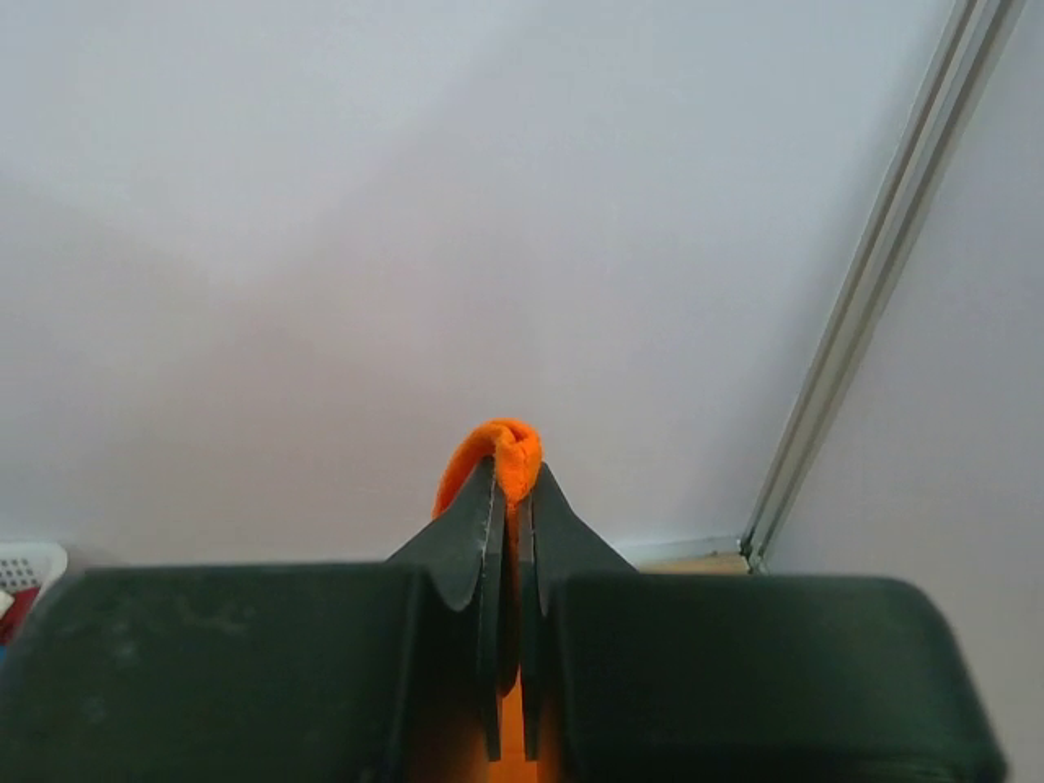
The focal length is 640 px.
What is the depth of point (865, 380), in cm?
61.6
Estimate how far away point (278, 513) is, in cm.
70.7
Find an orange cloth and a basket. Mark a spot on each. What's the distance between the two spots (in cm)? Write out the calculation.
Orange cloth: at (519, 473), depth ≈ 12.3 cm
Basket: at (30, 563), depth ≈ 67.8 cm
Difference in the image plane ≈ 55.6 cm
Depth difference = 67.8 - 12.3 = 55.5 cm
Distance = sqrt(difference in the image plane^2 + depth difference^2) = sqrt(55.6^2 + 55.5^2) = 78.6 cm
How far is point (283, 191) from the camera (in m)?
0.485
